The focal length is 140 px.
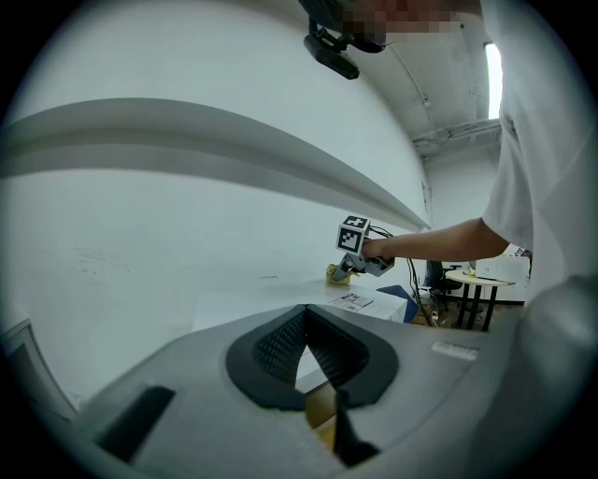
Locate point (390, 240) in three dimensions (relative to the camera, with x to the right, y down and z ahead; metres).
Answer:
(0.226, 0.006, 0.322)

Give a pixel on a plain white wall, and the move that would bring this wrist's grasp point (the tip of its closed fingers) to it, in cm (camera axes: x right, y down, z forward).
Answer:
(187, 224), offset (-37.6, -9.7, 27.5)

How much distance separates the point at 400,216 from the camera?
4.479 ft

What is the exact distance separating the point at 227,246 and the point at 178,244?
0.16 metres

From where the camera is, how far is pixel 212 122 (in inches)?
14.53

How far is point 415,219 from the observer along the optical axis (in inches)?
58.90

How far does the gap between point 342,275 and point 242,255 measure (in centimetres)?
34.9

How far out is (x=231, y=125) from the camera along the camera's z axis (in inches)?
15.85

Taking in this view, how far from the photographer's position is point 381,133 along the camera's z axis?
0.94m

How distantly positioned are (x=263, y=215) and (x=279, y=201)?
9.5 centimetres

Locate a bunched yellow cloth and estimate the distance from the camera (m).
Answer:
(337,282), 0.418 m

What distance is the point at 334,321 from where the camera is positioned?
0.258 feet

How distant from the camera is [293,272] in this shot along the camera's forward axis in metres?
0.61

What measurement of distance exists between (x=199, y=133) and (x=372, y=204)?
1.13m

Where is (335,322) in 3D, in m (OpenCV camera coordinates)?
(0.021, 0.051, 0.078)

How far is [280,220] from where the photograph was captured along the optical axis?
1.894 feet

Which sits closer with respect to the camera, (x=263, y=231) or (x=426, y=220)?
(x=263, y=231)

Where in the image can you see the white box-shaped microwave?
(271, 301)

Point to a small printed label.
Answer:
[353,301]

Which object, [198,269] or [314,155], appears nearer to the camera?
[198,269]

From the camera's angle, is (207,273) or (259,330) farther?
(207,273)
